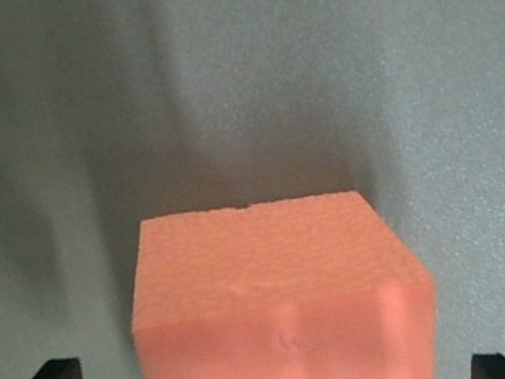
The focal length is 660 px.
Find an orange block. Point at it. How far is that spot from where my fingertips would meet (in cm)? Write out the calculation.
Where the fingertips would meet: pixel (278, 364), depth: about 16.4 cm
Orange block: pixel (286, 313), depth: about 12.6 cm
Ahead = object depth - fingertip depth = 12.6 - 16.4 = -3.8 cm
Right of the fingertips: about 0.4 cm
Down from the fingertips: about -2.4 cm
Distance = sqrt(ahead^2 + right^2 + down^2) = sqrt((-3.8)^2 + 0.4^2 + (-2.4)^2) = 4.5 cm
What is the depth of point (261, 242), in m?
0.157
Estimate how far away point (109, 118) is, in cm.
18.0
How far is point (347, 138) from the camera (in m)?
0.185
